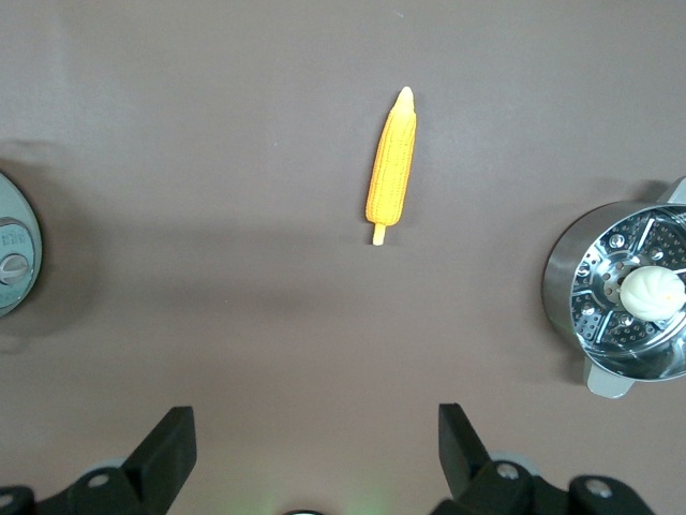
Point column 608, row 86 and point column 402, row 464: which one is nearer to the camera?
point column 608, row 86

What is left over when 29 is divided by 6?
A remainder of 5

What is the depth value of the spot at column 654, row 290?
roughly 54.5 cm

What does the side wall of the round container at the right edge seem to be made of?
Shiny metal

What distance is the spot at column 16, row 263 from the camera at?
roughly 52.1 cm

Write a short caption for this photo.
Toy items on a plain surface

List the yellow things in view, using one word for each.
Corn

